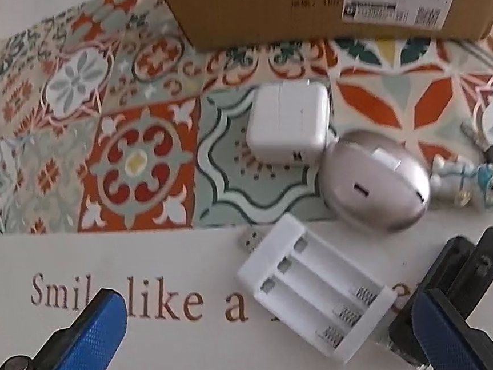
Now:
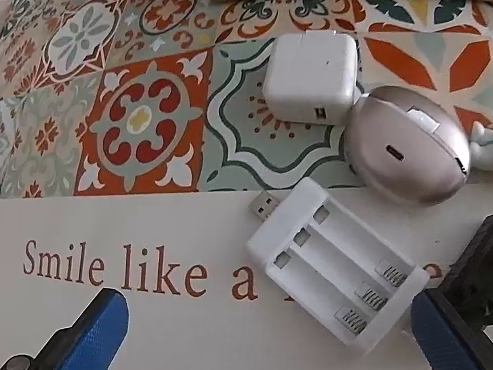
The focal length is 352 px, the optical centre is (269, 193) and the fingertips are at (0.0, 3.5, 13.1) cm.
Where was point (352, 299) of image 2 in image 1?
[330, 317]
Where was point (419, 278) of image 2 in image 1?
[388, 296]
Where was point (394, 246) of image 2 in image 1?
[365, 269]
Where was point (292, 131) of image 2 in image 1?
[273, 172]
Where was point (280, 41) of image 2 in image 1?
[260, 91]
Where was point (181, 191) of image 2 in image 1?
[177, 228]
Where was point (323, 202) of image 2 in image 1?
[302, 234]
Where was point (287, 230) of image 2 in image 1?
[272, 259]
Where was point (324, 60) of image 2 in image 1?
[299, 109]
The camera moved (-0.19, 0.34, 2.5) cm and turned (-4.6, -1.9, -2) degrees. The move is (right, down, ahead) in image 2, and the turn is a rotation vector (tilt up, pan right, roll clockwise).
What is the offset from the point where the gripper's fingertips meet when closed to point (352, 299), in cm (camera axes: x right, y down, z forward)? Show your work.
Match in image 1: (330, 317)
Lens distortion: small
Corrected for the turn = (330, 317) rotated by (4.6, 1.9, 2) degrees = (337, 289)
Parallax in x = 337 - 352 = -15 px
Pixels from centre = 337 - 269 = 68 px
Depth = (focal length * move right - pixels from centre * move ahead) / parallax = (352 * (-0.19) - 68 * 2.5) / (-15) = (-66.88 - 170) / (-15) = -236.88 / (-15) = 15.8 cm
Right of the camera ≈ 3.9 cm
Down from the camera ≈ 5.0 cm
From the fingertips = (right, down, depth) - fingertips = (3.9, 5.0, 15.8) - (0.0, 3.5, 13.1) = (3.9, 1.5, 2.7) cm
If I closed now, would that point be between the fingertips? no
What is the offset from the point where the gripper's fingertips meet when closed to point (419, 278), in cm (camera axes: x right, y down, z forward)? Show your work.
Match in image 1: (388, 296)
Lens distortion: too large to triangulate
Estimated depth ≈ 13.7 cm
Right of the camera ≈ 6.4 cm
Down from the camera ≈ 3.6 cm
From the fingertips = (right, down, depth) - fingertips = (6.4, 3.6, 13.7) - (0.0, 3.5, 13.1) = (6.4, 0.1, 0.6) cm
If I closed now, would that point be between the fingertips? no
